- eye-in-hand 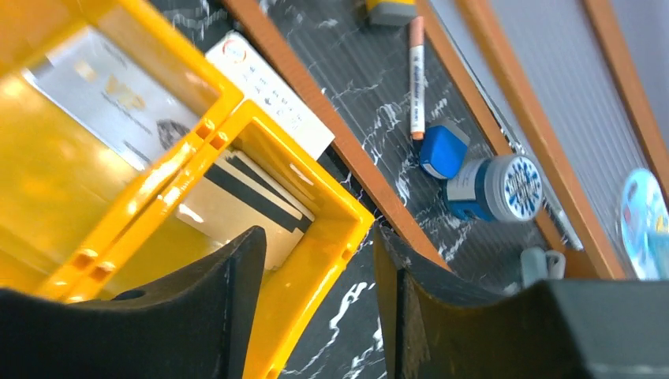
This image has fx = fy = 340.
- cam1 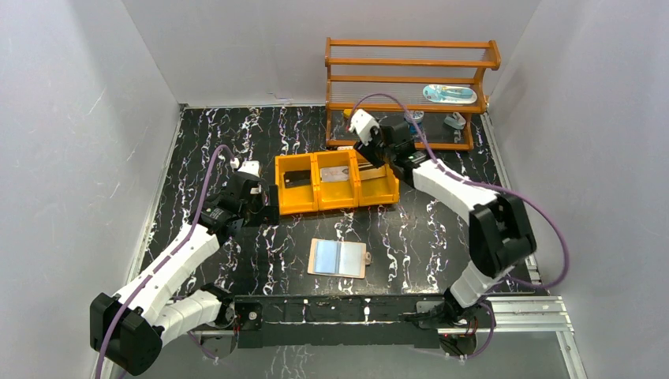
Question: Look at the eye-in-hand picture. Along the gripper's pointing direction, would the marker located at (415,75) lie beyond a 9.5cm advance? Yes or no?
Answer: Yes

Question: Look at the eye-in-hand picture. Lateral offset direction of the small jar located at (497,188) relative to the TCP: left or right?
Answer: It's right for the small jar located at (497,188).

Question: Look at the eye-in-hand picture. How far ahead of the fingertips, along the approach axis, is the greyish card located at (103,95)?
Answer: Estimated 11.9cm.

